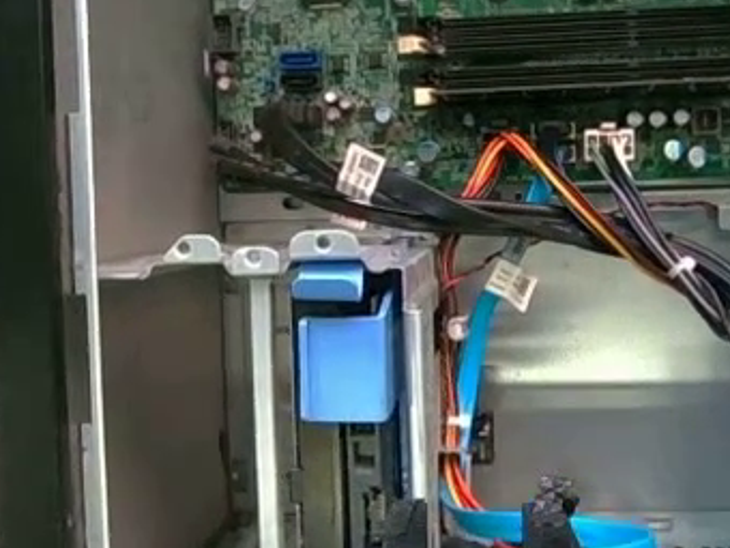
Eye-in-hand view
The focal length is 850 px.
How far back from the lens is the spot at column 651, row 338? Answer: About 35.4 centimetres.
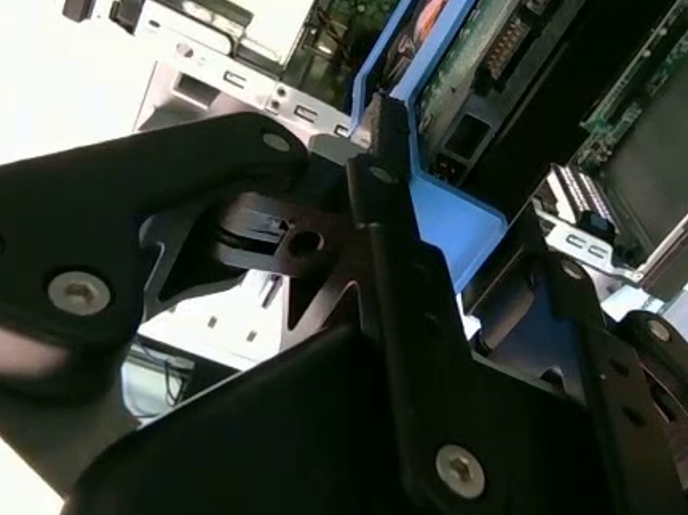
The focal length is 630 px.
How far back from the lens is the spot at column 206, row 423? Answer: About 6.7 centimetres.
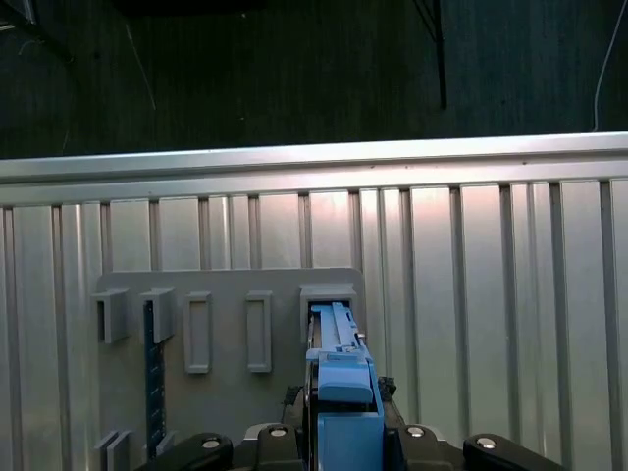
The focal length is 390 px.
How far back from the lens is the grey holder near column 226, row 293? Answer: About 29.6 centimetres.
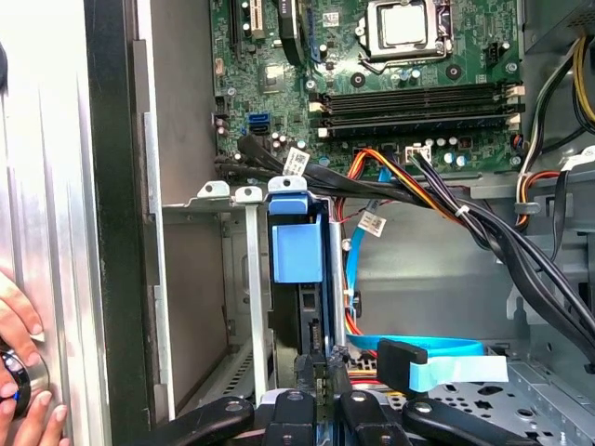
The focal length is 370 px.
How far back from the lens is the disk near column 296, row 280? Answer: About 16.6 centimetres.
